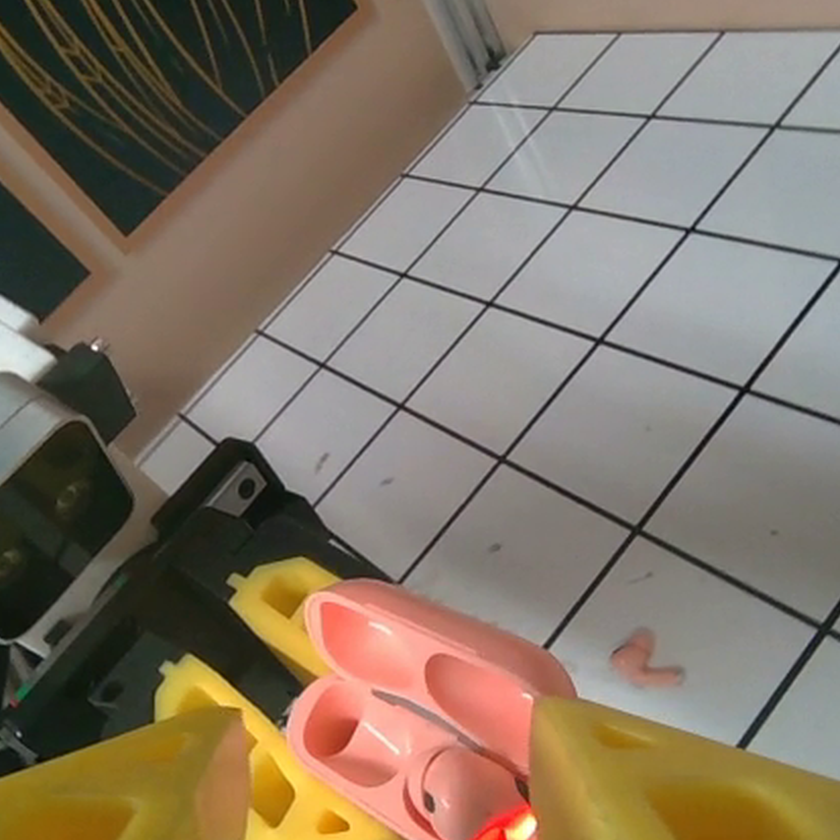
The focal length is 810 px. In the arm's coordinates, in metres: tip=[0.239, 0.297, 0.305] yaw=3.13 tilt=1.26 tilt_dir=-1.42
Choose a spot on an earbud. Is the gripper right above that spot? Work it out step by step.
Earbud: at (460, 790)
Going straight down, the gripper lands: below the picture
Offset right in the picture: about -0.008 m
Offset up in the picture: about 0.010 m
Picture right, in the arm's axes = (cos(yaw), sin(yaw)) = (cos(3.13), sin(3.13)) = (-1.000, 0.012)
Picture up, in the arm's axes = (-sin(yaw), cos(yaw)) = (-0.012, -1.000)
Move = offset right * picture right + offset up * picture up = -0.008 * (-1.000, 0.012) + 0.010 * (-0.012, -1.000) = (0.008, -0.010) m
Goal = tip + move = (0.239, 0.297) + (0.008, -0.010) = (0.247, 0.287) m
Length of the move = sqrt(0.008^2 + (-0.010)^2) = 0.013 m
Lined up (within 0.02 m)? 0.013 < 0.02, so yes
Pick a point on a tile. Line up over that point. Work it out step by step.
Tile: at (790, 495)
Going straight down, the gripper lands: below the picture
Offset right in the picture: about 0.083 m
Offset up in the picture: about 0.212 m
Picture right, in the arm's axes = (cos(yaw), sin(yaw)) = (cos(3.13), sin(3.13)) = (-1.000, 0.012)
Picture up, in the arm's axes = (-sin(yaw), cos(yaw)) = (-0.012, -1.000)
Move = offset right * picture right + offset up * picture up = 0.083 * (-1.000, 0.012) + 0.212 * (-0.012, -1.000) = (-0.086, -0.211) m
Goal = tip + move = (0.239, 0.297) + (-0.086, -0.211) = (0.153, 0.086) m
Length of the move = sqrt((-0.086)^2 + (-0.211)^2) = 0.228 m
Lined up before moving (within 0.02 m)? 0.228 >= 0.02, so no
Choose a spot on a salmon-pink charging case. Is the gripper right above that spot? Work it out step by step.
Salmon-pink charging case: at (430, 682)
Going straight down, the gripper lands: below the picture
Offset right in the picture: about -0.012 m
Offset up in the picture: about 0.030 m
Picture right, in the arm's axes = (cos(yaw), sin(yaw)) = (cos(3.13), sin(3.13)) = (-1.000, 0.012)
Picture up, in the arm's axes = (-sin(yaw), cos(yaw)) = (-0.012, -1.000)
Move = offset right * picture right + offset up * picture up = -0.012 * (-1.000, 0.012) + 0.030 * (-0.012, -1.000) = (0.012, -0.030) m
Goal = tip + move = (0.239, 0.297) + (0.012, -0.030) = (0.251, 0.267) m
Length of the move = sqrt(0.012^2 + (-0.030)^2) = 0.032 m
Lined up (within 0.02 m)? 0.032 >= 0.02, so no
